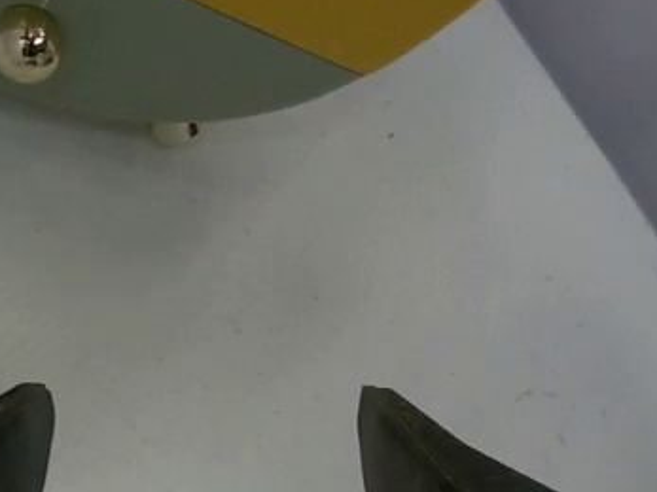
Where along the depth axis is pixel x=497, y=352, counting from the camera? (Unit: cm) Answer: 42 centimeters
What's the depth to pixel x=508, y=413? (Unit: cm) Answer: 41 centimeters
Report the depth value at pixel x=334, y=282. (Unit: cm) Answer: 36 centimeters
